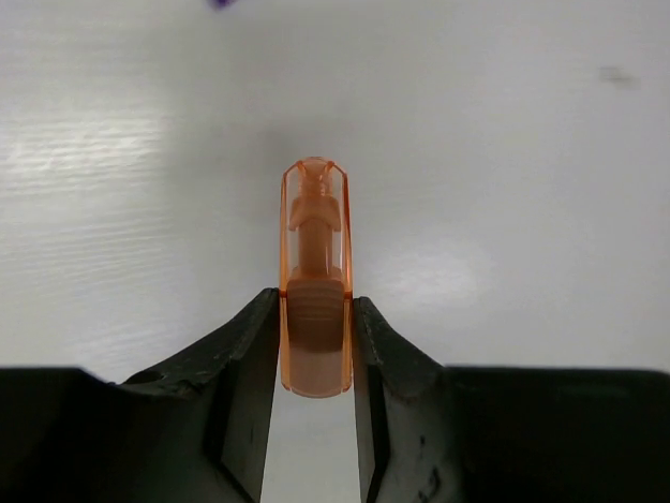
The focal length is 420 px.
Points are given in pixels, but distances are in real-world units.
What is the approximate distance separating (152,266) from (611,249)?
289 mm

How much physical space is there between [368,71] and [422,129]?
0.041 metres

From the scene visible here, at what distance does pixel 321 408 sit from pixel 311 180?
176 millimetres

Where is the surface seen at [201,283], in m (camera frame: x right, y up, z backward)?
(-0.067, -0.016, -0.211)

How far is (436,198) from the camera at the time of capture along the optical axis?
0.234 metres

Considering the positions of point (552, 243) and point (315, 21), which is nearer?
point (315, 21)

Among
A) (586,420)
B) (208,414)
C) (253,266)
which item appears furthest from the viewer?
(253,266)

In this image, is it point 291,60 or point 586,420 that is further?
point 291,60

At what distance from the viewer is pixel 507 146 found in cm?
23.7

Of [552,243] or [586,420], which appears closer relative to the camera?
[586,420]

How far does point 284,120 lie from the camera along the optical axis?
197 millimetres

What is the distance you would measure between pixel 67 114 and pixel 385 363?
0.168 m

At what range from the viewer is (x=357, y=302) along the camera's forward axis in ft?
0.430

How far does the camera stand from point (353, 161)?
213 millimetres

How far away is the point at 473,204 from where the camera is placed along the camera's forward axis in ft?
0.795

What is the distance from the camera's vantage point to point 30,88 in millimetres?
165

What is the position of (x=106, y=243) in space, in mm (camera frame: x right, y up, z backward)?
(-105, 3, -192)

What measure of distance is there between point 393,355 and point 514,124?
0.631ft

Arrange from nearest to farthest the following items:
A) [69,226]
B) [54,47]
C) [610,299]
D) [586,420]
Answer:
[586,420] → [54,47] → [69,226] → [610,299]

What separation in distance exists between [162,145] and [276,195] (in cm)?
5.6

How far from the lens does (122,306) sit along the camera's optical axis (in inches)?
7.99

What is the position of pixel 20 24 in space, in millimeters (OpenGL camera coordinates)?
(-119, 86, -158)

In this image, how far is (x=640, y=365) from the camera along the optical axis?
1.108ft
